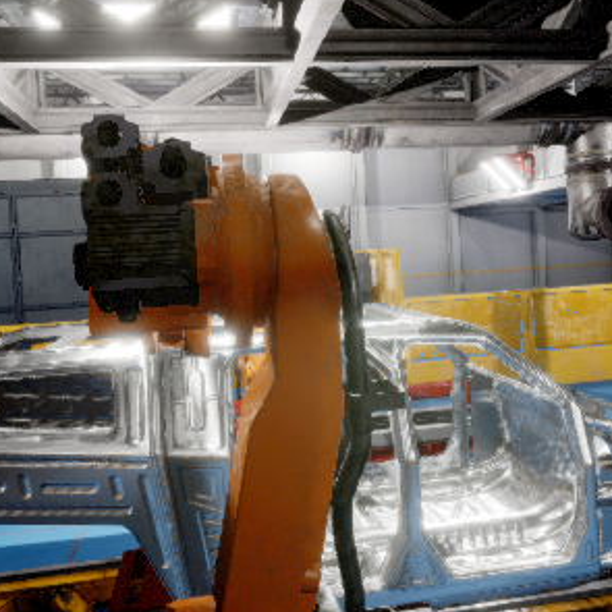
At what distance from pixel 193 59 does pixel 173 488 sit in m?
2.39

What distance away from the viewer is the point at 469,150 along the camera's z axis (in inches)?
1131

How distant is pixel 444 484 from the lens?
5.13 m

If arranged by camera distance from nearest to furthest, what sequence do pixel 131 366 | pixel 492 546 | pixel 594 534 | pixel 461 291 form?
pixel 131 366 < pixel 594 534 < pixel 492 546 < pixel 461 291

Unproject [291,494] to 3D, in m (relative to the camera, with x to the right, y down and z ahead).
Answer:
(-0.03, 0.37, 1.35)

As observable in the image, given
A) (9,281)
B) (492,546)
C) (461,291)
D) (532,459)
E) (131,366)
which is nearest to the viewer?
(131,366)

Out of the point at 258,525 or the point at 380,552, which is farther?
the point at 380,552

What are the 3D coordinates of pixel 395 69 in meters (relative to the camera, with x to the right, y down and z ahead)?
(3.39, -8.97, 24.46)

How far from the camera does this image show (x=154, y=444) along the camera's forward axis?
10.4ft

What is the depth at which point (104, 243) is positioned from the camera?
127cm

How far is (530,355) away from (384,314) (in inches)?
267

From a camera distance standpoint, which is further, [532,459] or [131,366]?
[532,459]

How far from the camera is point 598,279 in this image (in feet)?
98.7

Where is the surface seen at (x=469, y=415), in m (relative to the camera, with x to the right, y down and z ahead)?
(1.30, 0.85, 5.25)

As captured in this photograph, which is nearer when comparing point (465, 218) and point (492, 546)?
point (492, 546)

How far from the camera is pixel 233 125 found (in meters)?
5.84

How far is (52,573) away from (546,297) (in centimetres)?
808

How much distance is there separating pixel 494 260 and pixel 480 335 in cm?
2690

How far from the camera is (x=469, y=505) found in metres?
4.93

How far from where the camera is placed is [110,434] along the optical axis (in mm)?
3140

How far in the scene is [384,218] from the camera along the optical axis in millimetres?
28360

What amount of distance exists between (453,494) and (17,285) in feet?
48.7

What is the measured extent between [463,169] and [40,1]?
26774 mm
